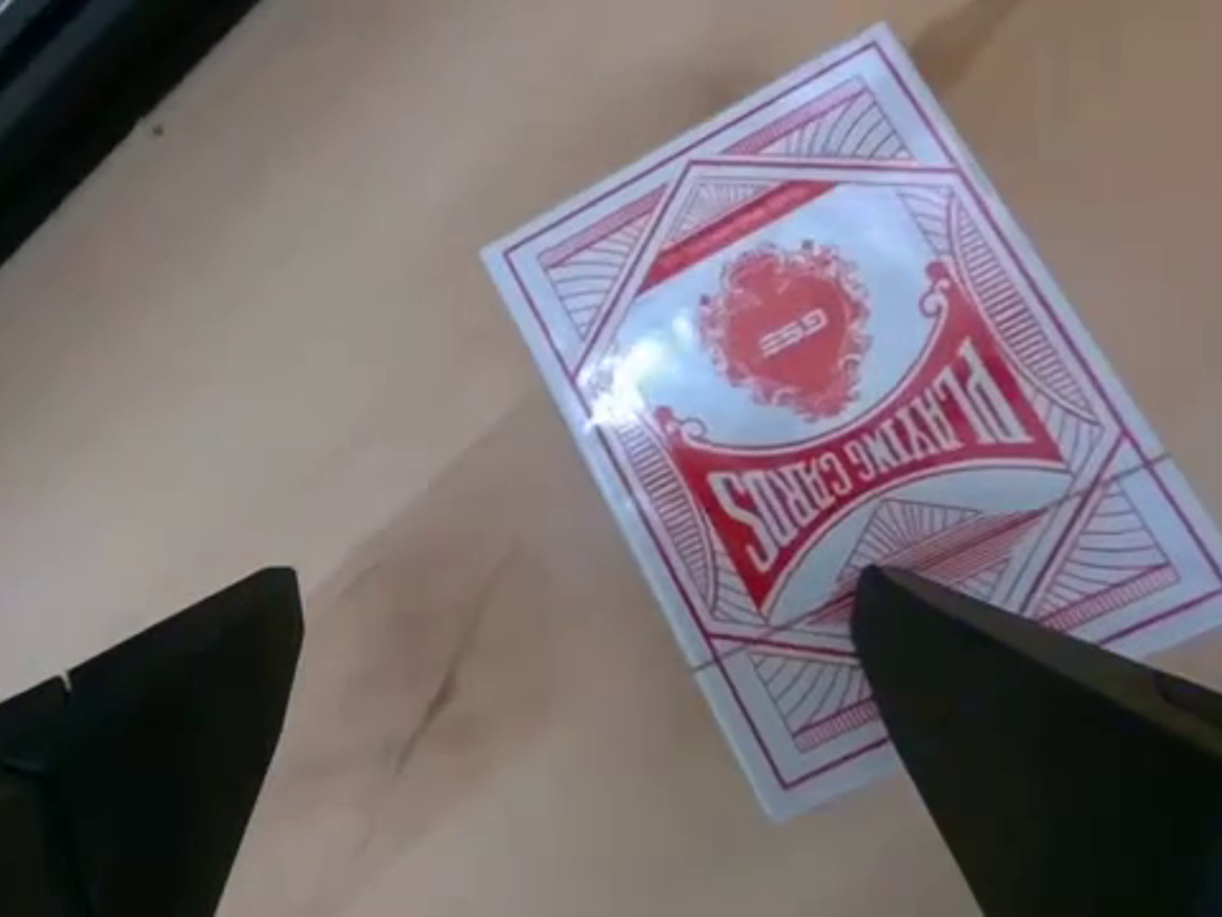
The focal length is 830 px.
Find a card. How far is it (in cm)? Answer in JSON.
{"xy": [871, 480], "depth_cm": 11.6}
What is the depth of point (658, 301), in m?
0.12
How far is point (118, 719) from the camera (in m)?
0.07
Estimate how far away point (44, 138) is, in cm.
14.5
